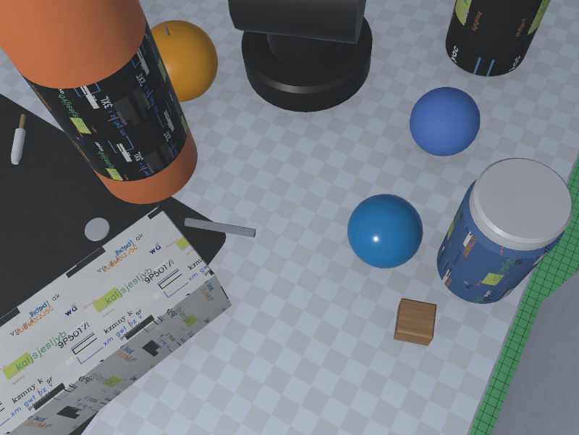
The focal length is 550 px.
### Which has more distance from the camera: the spot at pixel (91, 273) or the coin at pixel (97, 229)? Tell me briefly.
I'd go with the coin at pixel (97, 229).

### Tell me the distance from the viewpoint to the spot at pixel (470, 355). I need it in cm. Tell me briefly.
About 40.3 cm.

### What distance separates the ball at pixel (385, 230) from the camera? I need it in cm. Tell me briefly.
About 39.1 cm.

### Which object has the greater depth, the spot at pixel (360, 246) or the plug at pixel (18, 142)? Tell me briefly.
The plug at pixel (18, 142) is the more distant one.

### whether the spot at pixel (355, 49) is farther from the viewer than the spot at pixel (315, 408)
True or false?
true

### Estimate how far from the lens the spot at pixel (446, 109) is. I need it in cm. Tell me briefly.
Roughly 43.1 cm from the viewpoint.

### Straight-line distance, the coin at pixel (97, 229) to the ball at pixel (385, 230)? I need it in cm. Tell me briefly.
~24.2 cm

### How far from the spot at pixel (446, 109) is the plug at pixel (18, 142)? I need it in cm. Tell me briefly.
Somewhere around 37.8 cm.

